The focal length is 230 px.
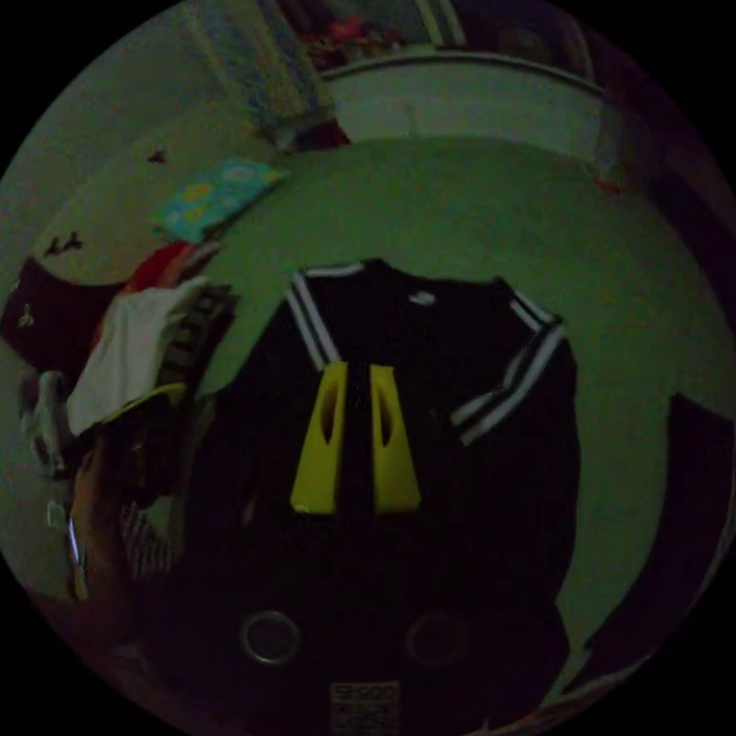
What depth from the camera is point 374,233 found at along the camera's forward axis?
459 millimetres

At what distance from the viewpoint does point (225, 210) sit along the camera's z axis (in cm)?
72.7

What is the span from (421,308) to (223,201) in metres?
1.00

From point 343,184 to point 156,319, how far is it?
0.70 m

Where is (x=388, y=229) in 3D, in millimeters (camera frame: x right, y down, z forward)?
(45, -300, 456)

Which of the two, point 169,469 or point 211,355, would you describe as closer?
point 169,469

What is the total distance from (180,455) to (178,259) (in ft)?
2.34

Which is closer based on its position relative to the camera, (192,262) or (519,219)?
(519,219)

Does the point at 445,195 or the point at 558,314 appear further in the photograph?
the point at 445,195

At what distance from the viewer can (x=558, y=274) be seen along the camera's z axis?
30.5cm

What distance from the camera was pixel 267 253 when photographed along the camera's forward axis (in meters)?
0.54

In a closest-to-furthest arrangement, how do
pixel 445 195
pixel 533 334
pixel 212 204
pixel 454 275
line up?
pixel 533 334 → pixel 454 275 → pixel 445 195 → pixel 212 204

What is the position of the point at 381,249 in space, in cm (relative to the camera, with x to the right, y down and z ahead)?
(2.7, -23.1, 42.5)

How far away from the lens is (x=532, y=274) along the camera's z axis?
12.49 inches

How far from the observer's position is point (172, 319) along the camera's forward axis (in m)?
0.33

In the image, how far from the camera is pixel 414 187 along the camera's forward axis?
53.7 centimetres

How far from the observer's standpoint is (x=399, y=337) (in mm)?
300

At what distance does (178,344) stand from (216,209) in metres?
0.76

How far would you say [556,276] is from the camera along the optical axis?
11.97 inches

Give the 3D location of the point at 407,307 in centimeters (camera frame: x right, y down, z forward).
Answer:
(5.5, -8.3, 31.1)

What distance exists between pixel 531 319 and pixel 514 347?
0.05 meters

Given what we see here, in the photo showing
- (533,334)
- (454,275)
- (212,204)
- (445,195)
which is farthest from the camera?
(212,204)

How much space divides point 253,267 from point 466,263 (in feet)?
1.64
